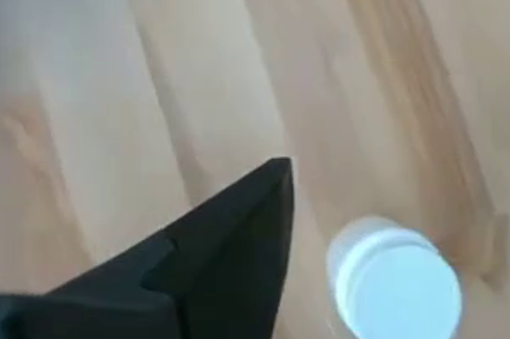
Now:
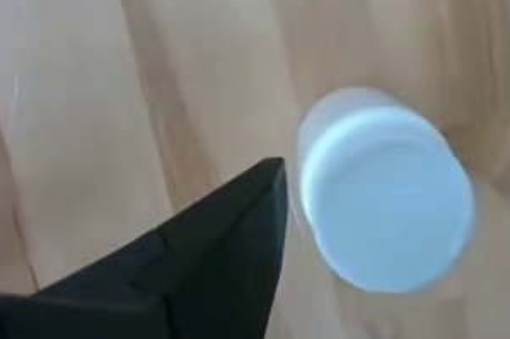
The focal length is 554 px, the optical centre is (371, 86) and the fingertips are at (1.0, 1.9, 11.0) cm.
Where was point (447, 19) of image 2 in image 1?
[424, 152]
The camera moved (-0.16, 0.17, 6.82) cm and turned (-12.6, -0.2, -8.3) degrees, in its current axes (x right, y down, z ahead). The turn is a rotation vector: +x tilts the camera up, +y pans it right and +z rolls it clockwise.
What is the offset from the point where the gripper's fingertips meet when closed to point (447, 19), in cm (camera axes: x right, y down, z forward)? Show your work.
Match in image 1: (424, 152)
Lens distortion: small
Corrected for the turn = (424, 152) rotated by (12.6, 0.2, 8.3) degrees = (425, 37)
Disparity in x = 425 - 447 = -22 px
Pixels from centre = 425 - 371 = 54 px
Depth = (focal length · move right - pixels from centre · move ahead) / disparity = (554 · (-0.16) - 54 · 6.82) / (-22) = (-88.64 - 368.28) / (-22) = -456.92 / (-22) = 20.8 cm
Right of the camera = (x - centre x) · depth / focal length = (447 - 371) · 20.8 / 554 = 2.9 cm
Down from the camera = (y - centre y) · depth / focal length = (19 - 86) · 20.8 / 554 = -2.5 cm
Offset = (right, down, depth) - fingertips = (2.9, -2.5, 20.8) - (1.0, 1.9, 11.0) = (1.9, -4.4, 9.8) cm
Between the fingers? no
